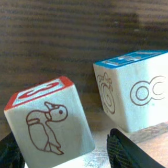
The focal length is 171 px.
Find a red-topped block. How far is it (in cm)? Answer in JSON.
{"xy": [50, 121], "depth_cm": 6.8}
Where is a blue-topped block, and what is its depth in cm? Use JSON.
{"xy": [136, 90], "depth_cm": 7.3}
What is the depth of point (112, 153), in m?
0.09
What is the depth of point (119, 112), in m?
0.08
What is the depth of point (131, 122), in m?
0.07
